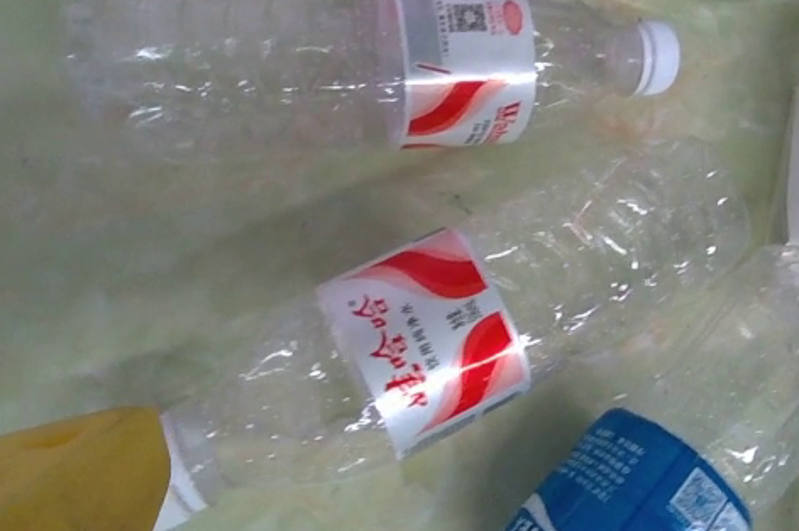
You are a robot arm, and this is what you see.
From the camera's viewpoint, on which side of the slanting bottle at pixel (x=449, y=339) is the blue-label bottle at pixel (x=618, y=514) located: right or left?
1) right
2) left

1

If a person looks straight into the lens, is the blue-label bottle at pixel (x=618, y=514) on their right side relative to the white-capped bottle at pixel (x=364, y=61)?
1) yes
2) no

2

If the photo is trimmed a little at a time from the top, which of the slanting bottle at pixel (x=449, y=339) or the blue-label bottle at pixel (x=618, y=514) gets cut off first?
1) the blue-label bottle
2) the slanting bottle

2

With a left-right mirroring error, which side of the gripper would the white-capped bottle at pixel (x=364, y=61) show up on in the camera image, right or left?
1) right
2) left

1

